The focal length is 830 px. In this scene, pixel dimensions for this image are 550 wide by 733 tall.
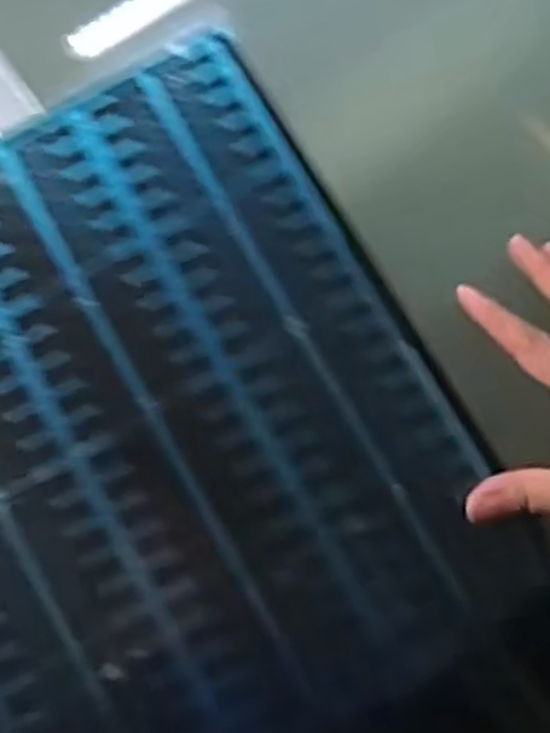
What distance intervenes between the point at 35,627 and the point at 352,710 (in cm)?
16.6

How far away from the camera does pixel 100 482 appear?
427 millimetres

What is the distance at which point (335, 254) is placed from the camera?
458 millimetres

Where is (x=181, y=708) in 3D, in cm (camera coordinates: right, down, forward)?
(-4.8, 17.0, 42.9)

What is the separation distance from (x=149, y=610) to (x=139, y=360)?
126 mm

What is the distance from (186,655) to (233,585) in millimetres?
42

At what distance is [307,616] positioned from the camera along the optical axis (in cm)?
44.8

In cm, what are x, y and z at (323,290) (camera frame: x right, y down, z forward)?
(2.5, -4.2, 45.7)

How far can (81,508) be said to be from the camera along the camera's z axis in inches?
16.73

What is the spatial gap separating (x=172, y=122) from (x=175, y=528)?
219mm

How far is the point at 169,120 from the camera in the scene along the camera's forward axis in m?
0.451

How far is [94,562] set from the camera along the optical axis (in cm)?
42.4

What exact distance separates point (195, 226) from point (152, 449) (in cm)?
12.2

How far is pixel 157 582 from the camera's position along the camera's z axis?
0.428m

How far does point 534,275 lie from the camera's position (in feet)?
1.529

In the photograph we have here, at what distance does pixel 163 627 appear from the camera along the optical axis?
428 mm

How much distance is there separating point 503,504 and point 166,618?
0.588 ft

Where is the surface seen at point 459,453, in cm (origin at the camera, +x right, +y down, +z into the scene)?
(9.4, 4.4, 46.3)
